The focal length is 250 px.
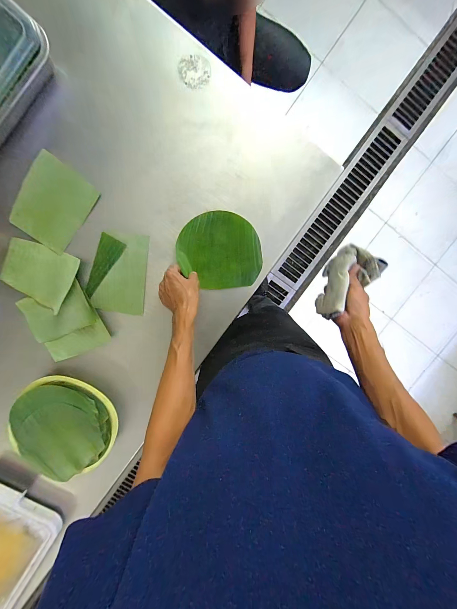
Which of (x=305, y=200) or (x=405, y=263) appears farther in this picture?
(x=405, y=263)

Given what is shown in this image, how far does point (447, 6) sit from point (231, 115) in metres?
2.126

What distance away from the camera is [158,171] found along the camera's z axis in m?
0.535

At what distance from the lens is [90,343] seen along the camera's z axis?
1.984 ft

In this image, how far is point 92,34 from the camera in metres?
0.512

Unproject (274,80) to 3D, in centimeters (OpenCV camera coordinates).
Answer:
(20.9, -101.1, 112.2)

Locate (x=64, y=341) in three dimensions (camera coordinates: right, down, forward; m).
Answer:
(-0.391, 0.088, 0.594)

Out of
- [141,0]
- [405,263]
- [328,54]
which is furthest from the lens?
[405,263]

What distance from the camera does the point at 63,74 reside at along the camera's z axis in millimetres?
516

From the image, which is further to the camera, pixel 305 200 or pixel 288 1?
pixel 288 1

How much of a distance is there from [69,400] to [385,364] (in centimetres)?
66.9

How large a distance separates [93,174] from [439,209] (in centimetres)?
185.7

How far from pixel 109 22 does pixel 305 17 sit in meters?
1.602

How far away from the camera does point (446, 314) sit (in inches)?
65.64

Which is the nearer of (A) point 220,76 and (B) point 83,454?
(A) point 220,76

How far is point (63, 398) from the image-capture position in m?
0.581

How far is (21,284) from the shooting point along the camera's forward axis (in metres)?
0.547

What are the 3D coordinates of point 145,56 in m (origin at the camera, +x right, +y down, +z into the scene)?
(-0.172, -0.514, 0.516)

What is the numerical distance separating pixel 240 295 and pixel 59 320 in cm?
42.7

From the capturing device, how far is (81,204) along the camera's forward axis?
530mm

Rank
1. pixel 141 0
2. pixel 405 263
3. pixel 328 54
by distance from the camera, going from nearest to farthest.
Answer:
pixel 141 0
pixel 328 54
pixel 405 263

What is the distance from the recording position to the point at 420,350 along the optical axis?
70.73 inches

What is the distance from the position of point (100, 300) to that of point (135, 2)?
60.1 centimetres
